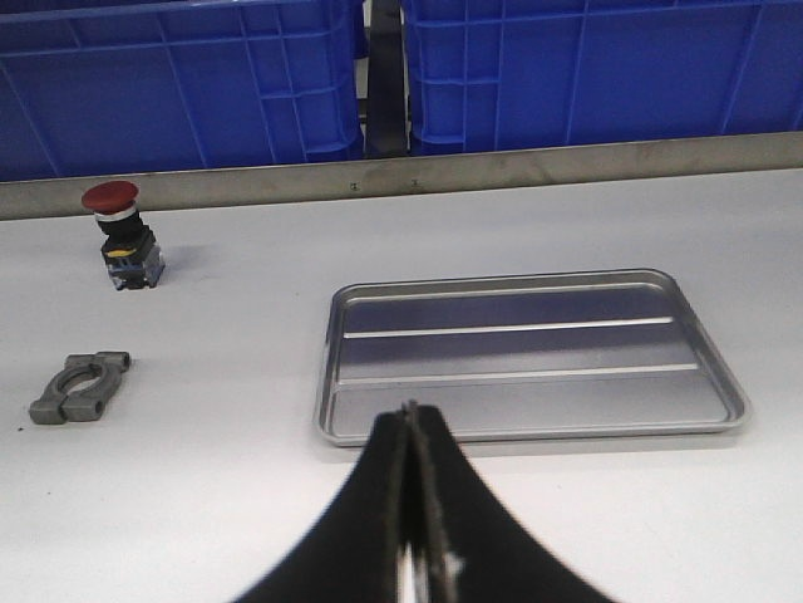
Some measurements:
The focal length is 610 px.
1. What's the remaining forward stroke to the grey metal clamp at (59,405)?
Approximately 9 in.
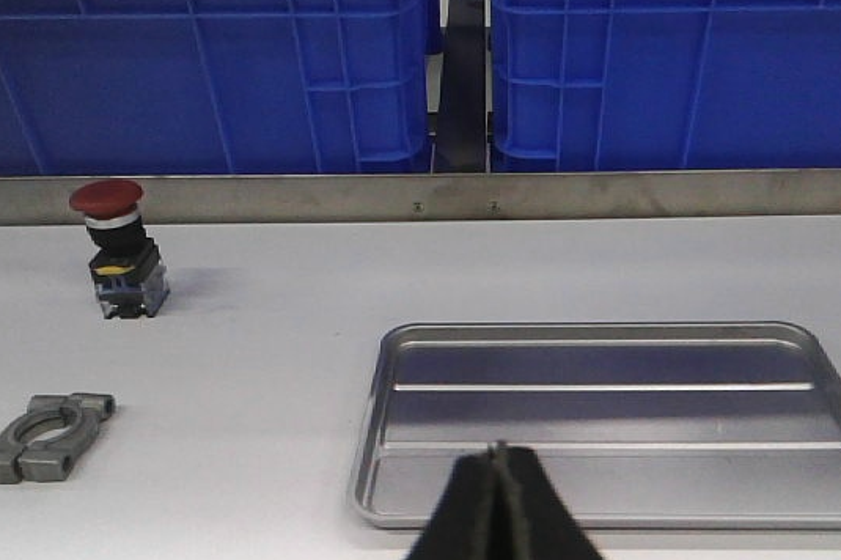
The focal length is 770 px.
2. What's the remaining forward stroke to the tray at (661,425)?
Approximately 9 in.
